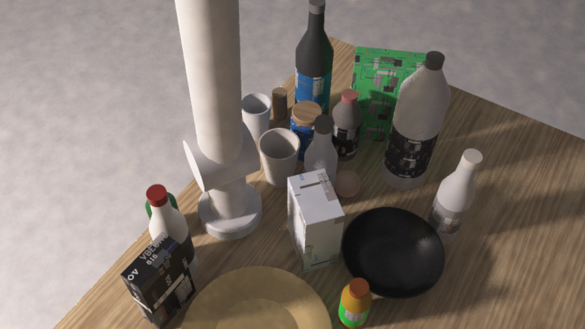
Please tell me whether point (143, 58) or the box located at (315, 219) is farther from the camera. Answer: Point (143, 58).
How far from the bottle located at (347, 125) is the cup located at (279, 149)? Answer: 145 millimeters.
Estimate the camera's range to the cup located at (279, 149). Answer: 1057 millimeters.
